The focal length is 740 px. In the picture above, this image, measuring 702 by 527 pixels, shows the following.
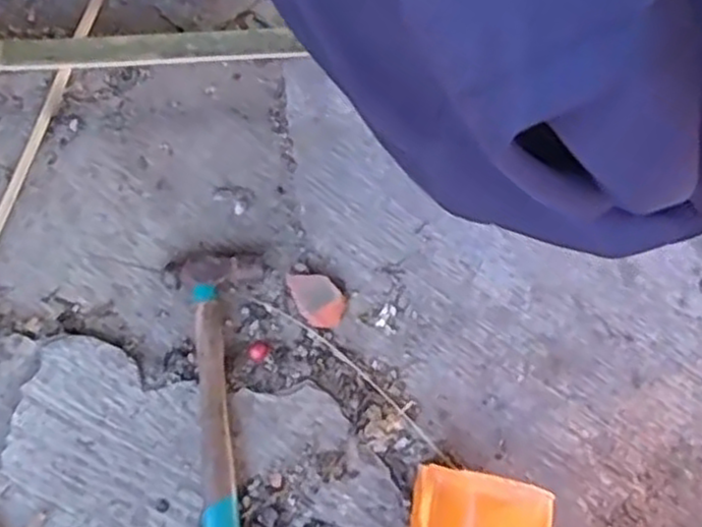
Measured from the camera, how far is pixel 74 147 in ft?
2.123

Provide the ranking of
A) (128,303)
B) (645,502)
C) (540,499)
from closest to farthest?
(540,499) → (645,502) → (128,303)

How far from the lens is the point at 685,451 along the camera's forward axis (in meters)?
0.551

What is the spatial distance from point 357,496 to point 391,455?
41 millimetres

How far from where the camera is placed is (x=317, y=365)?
0.595 m

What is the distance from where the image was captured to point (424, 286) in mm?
606

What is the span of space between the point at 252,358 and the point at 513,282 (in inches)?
8.53

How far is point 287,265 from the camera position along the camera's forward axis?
620 millimetres

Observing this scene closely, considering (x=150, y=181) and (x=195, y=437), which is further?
(x=150, y=181)

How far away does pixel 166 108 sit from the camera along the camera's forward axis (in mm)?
658

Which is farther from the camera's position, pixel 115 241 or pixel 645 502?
pixel 115 241

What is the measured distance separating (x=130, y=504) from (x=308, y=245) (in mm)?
247

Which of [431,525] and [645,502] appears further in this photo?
[645,502]

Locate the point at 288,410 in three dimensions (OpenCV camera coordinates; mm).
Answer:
(-49, 115, 578)

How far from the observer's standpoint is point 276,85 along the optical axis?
664 mm

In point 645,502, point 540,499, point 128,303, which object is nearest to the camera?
point 540,499

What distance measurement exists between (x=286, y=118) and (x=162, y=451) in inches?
11.79

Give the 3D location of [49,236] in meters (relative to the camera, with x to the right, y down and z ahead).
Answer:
(-0.255, -0.022, 0.623)

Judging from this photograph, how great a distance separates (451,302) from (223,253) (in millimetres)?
192

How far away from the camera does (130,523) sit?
0.550m

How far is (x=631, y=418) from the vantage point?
56.2 centimetres

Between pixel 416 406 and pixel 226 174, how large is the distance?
0.254 metres

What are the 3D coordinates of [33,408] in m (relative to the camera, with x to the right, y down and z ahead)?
(-0.246, 0.112, 0.568)
